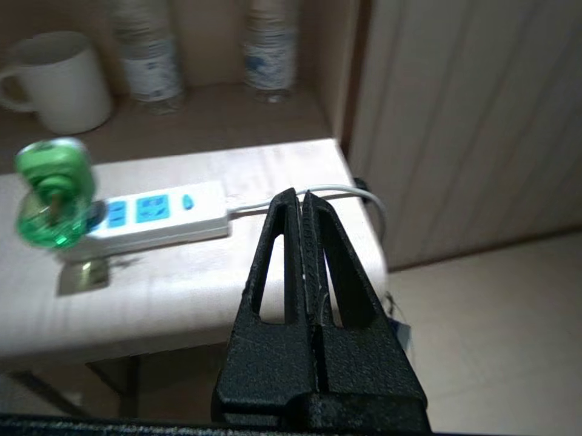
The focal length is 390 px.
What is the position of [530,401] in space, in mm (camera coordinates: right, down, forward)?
(593, 455, 1001)

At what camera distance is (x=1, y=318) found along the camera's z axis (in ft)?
0.966

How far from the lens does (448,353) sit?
106.8 cm

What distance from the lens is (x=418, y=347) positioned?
107.6cm

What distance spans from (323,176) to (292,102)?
0.134m

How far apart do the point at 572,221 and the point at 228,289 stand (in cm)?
122.3

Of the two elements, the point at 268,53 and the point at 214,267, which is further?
the point at 268,53

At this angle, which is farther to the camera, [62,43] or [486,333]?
[486,333]

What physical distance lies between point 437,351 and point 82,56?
41.39 inches

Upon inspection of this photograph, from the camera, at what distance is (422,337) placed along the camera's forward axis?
3.597 ft

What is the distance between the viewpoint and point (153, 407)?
3.056 ft

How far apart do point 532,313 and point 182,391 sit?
3.220 feet

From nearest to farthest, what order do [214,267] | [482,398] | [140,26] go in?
[214,267] < [140,26] < [482,398]

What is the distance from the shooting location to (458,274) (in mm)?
1214

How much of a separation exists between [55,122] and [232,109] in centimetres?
20.7

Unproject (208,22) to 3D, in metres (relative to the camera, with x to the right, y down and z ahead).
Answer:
(-0.099, -0.232, 0.455)

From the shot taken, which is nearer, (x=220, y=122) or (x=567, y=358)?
(x=220, y=122)

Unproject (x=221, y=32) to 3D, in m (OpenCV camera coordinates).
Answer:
(-0.085, -0.225, 0.468)

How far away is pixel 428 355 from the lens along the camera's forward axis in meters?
1.066

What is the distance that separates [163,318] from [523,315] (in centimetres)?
114.1

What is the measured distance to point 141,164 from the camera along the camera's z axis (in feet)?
1.368

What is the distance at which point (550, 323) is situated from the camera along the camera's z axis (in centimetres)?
112.5

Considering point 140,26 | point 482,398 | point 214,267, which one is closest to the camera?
point 214,267
